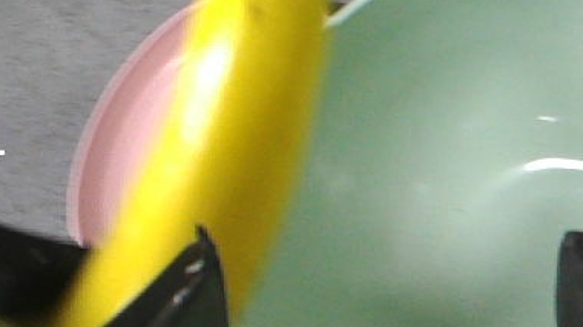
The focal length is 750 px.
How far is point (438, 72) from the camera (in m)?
0.303
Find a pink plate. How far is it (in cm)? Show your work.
Location: (114, 146)
Opposite edges: (71, 231), (178, 11)
Size in the image = √((178 - 71)² + (231 - 11)²) = 245 px
Real size ≈ 14.8 cm
Depth = focal length × real size / size in the image = 750 × 14.8 / 245 = 45.3 cm
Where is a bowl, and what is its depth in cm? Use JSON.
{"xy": [530, 89], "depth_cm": 29.4}
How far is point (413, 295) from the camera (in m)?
0.305
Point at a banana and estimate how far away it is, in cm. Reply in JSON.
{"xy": [223, 163], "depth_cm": 18.3}
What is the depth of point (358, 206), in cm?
31.6
